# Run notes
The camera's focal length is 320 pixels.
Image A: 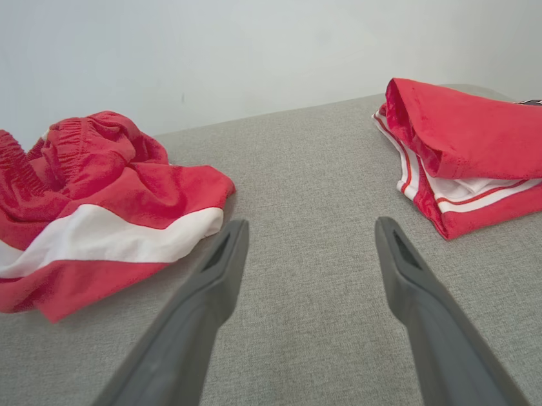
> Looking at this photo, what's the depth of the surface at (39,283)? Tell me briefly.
19 centimeters or so.
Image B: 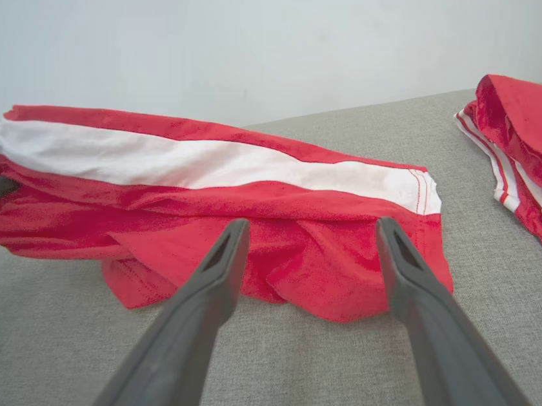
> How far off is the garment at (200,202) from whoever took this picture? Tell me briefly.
About 21 centimeters.
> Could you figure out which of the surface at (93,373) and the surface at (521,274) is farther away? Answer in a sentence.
The surface at (93,373) is farther.
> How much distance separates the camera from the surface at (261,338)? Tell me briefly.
Roughly 18 centimeters.
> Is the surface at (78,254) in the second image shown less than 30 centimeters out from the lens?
yes
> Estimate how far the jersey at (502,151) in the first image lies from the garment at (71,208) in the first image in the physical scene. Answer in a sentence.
It comes to 30 centimeters.
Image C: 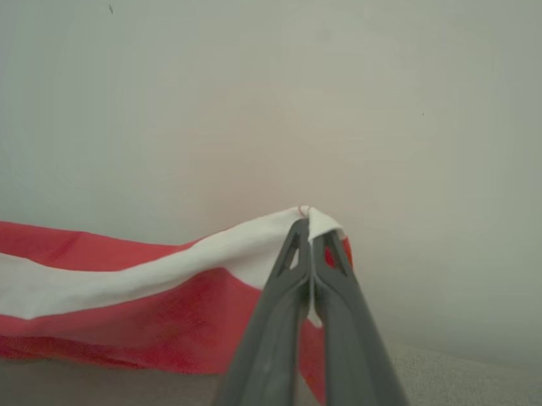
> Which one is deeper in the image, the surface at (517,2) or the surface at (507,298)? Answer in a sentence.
That's the surface at (507,298).
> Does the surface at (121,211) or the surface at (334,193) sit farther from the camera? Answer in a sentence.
The surface at (121,211) is farther.
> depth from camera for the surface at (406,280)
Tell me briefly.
Roughly 37 centimeters.
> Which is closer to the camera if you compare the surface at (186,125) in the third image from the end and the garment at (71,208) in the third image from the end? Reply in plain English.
Going with the garment at (71,208) in the third image from the end.
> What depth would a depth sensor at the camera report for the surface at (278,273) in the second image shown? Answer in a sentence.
The surface at (278,273) in the second image shown sits about 20 centimeters away.
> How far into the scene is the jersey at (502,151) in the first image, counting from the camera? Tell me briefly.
Estimated at 21 centimeters.
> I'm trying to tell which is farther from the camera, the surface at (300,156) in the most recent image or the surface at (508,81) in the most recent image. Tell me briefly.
Probably the surface at (300,156) in the most recent image.
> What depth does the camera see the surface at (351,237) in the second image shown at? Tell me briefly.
Roughly 19 centimeters from the viewpoint.
